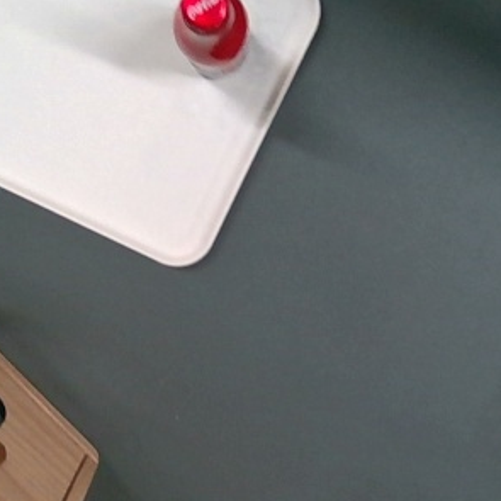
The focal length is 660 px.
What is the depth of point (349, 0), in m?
0.540
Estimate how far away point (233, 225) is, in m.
0.589
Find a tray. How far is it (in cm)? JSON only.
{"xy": [2, 43], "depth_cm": 53.7}
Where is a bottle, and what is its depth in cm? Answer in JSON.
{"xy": [209, 17], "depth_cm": 40.0}
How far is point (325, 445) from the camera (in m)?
0.653
